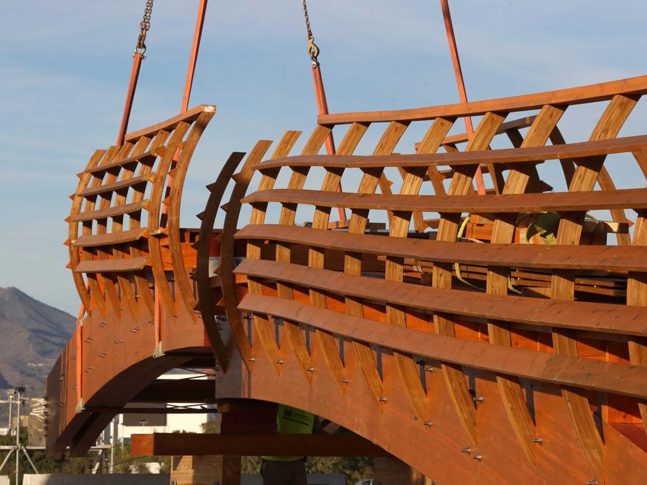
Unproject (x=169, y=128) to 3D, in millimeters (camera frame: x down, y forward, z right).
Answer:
(-1174, 11905, -1584)

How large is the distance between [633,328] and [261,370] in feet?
18.3

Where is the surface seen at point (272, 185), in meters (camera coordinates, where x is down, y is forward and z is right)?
(-0.49, 9.85, -0.44)

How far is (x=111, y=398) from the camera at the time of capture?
16.7 meters

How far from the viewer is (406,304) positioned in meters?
7.21

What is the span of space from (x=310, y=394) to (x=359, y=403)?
97cm

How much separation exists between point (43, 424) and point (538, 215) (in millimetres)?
15150

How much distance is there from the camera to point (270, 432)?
13.7 metres

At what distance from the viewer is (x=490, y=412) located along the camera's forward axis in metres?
6.71

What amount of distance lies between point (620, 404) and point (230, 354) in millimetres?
5773

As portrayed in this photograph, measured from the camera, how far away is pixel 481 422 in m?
6.85

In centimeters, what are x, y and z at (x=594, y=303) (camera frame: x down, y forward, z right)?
(30, 558, 132)

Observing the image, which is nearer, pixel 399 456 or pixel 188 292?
pixel 399 456

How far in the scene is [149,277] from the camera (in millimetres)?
12799

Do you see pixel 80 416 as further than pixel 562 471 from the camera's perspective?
Yes

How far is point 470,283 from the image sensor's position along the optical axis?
7.61m

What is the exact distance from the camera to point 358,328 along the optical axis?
317 inches

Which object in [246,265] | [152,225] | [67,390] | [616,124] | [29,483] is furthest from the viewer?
[29,483]

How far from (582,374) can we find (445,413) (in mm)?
1810

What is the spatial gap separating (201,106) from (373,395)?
4.07 m

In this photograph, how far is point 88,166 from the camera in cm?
1472

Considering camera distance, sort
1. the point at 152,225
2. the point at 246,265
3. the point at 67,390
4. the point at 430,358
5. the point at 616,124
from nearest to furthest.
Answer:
the point at 616,124 < the point at 430,358 < the point at 246,265 < the point at 152,225 < the point at 67,390

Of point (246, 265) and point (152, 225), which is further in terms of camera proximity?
point (152, 225)
